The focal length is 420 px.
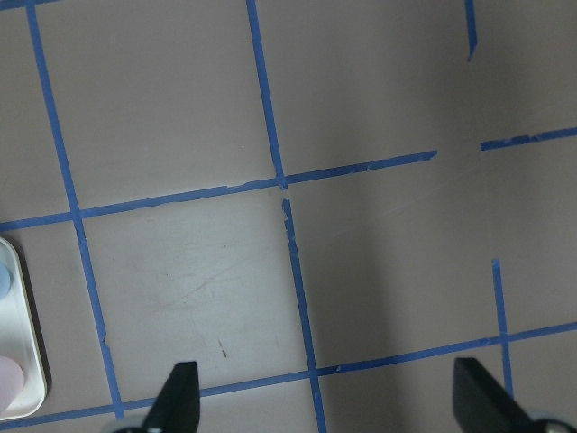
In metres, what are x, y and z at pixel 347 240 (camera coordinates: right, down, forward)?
(0.067, 0.026, 0.497)

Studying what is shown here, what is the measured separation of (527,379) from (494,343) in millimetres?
67

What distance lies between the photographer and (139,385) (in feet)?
1.660

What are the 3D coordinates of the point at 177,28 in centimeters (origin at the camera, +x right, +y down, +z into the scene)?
(-12.6, -21.0, 46.3)

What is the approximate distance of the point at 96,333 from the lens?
497 mm

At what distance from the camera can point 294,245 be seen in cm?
49.5

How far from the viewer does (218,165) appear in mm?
481

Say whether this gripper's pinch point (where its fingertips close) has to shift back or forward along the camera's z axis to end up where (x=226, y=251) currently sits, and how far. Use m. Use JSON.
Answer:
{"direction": "forward", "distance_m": 0.332}

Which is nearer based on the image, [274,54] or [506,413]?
[506,413]

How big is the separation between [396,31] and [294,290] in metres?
0.321

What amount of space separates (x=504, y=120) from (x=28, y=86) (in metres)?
0.544

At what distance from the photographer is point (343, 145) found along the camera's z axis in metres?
0.485

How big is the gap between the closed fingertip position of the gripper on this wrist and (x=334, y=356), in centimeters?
37.2

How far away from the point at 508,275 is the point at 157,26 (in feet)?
1.649

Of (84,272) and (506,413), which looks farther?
(84,272)

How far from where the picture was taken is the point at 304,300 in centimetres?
50.3

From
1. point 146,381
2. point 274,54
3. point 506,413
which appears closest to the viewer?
point 506,413

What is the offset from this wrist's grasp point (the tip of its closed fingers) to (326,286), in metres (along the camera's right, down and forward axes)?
(0.031, 0.024, 0.342)

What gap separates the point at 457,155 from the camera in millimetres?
492

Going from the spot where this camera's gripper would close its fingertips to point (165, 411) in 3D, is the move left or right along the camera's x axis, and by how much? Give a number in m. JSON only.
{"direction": "left", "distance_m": 0.047}

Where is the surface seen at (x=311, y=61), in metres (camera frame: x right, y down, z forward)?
(0.023, -0.177, 0.473)

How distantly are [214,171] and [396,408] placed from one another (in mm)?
368

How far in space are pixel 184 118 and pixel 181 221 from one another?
11.7 cm

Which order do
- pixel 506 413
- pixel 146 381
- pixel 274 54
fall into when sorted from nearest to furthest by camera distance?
pixel 506 413 < pixel 274 54 < pixel 146 381

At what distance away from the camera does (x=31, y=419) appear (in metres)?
0.504

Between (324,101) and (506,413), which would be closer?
(506,413)

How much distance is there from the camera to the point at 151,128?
0.474 m
